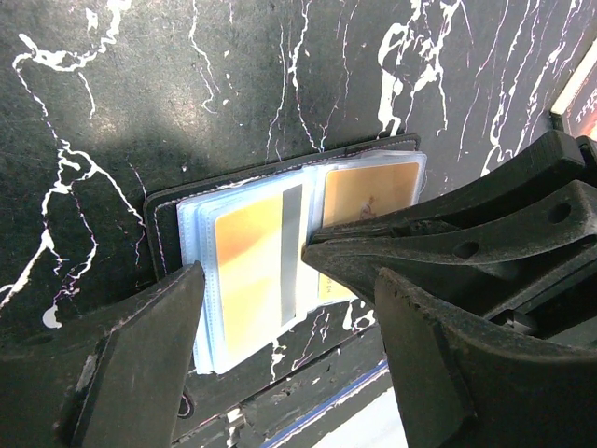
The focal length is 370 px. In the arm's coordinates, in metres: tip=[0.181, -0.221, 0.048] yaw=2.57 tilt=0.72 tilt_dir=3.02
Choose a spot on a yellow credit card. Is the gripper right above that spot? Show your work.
Yellow credit card: pixel (247, 232)
Spot straight below the gripper: (256, 246)
Offset right in the picture ≈ -0.004 m
Offset up in the picture ≈ 0.009 m
Picture right, in the arm's axes = (cos(yaw), sin(yaw)) = (cos(2.57), sin(2.57)) = (-0.841, 0.541)
Picture up, in the arm's axes = (-sin(yaw), cos(yaw)) = (-0.541, -0.841)
Move = offset right × picture right + offset up × picture up = -0.004 × (-0.841, 0.541) + 0.009 × (-0.541, -0.841) = (-0.002, -0.010) m
Target = tip + move = (0.181, -0.221) + (-0.002, -0.010) = (0.179, -0.231) m
Length of the move = √((-0.002)² + (-0.010)²) = 0.010 m
Lined up (within 0.02 m)? 0.010 < 0.02, so yes
